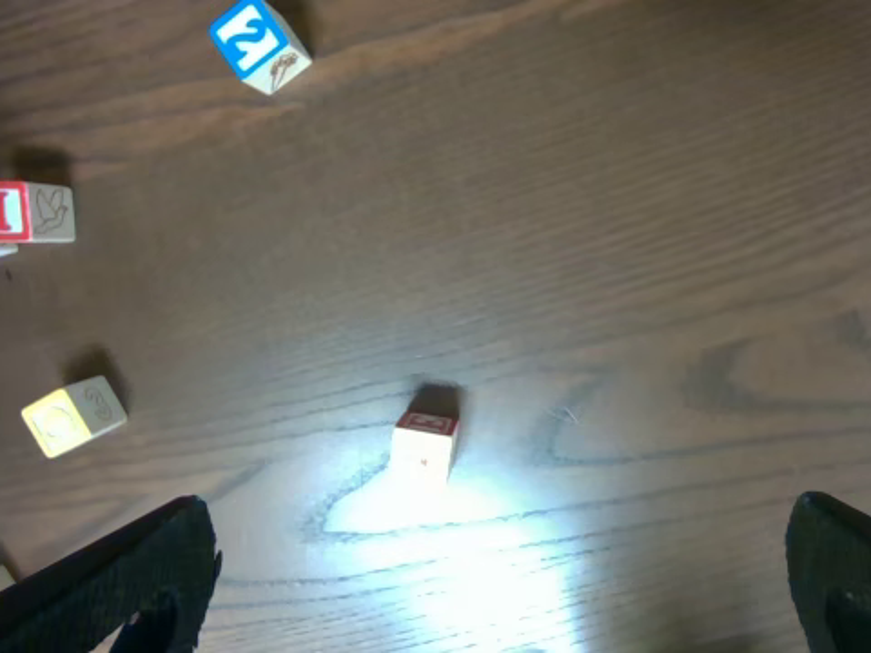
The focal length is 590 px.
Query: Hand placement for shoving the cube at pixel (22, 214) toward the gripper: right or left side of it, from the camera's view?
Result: Left
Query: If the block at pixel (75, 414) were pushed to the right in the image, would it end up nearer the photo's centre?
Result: Yes
